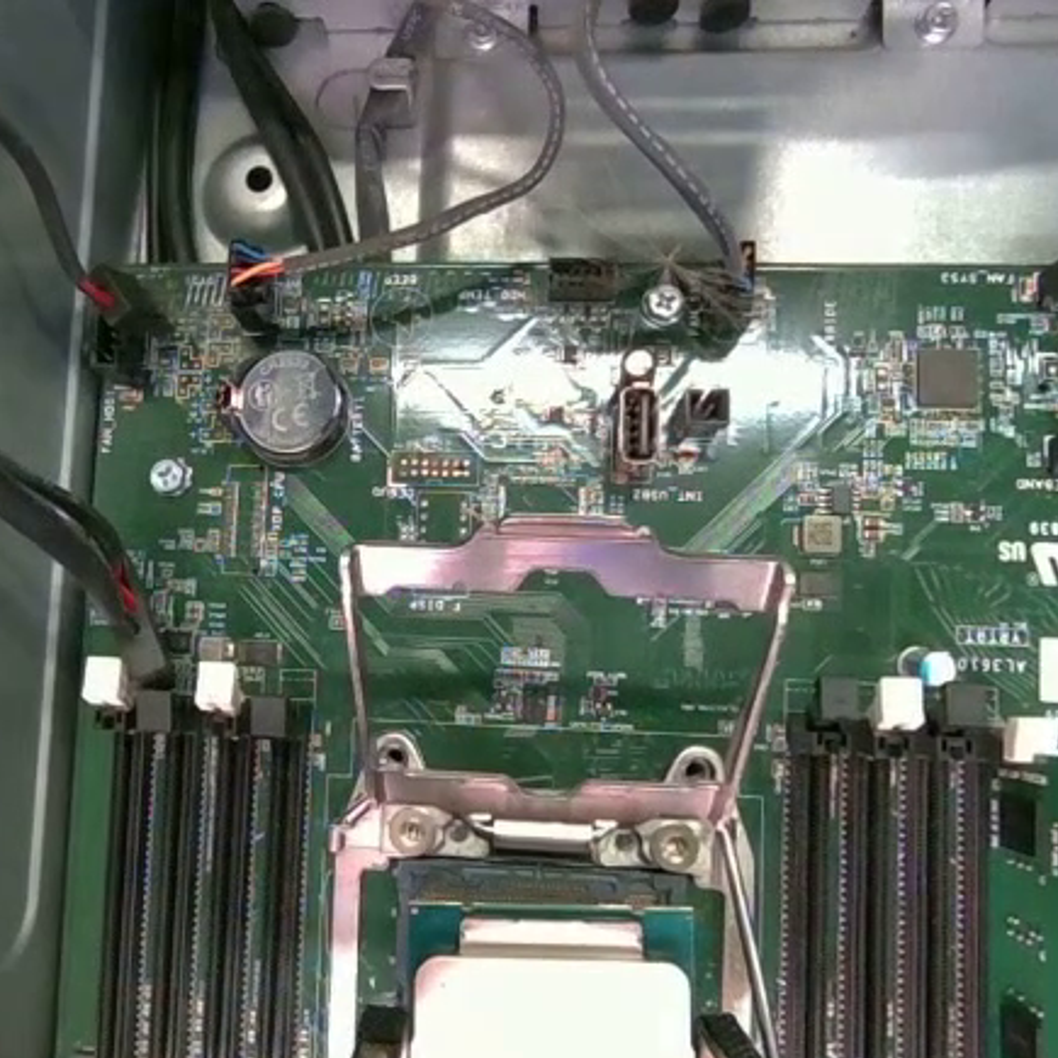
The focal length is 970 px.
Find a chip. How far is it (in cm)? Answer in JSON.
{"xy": [947, 370], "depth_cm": 17.6}
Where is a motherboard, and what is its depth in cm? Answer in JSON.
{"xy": [947, 451], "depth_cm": 17.5}
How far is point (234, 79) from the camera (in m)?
0.19
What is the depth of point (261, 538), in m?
0.18
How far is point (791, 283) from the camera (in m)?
0.18
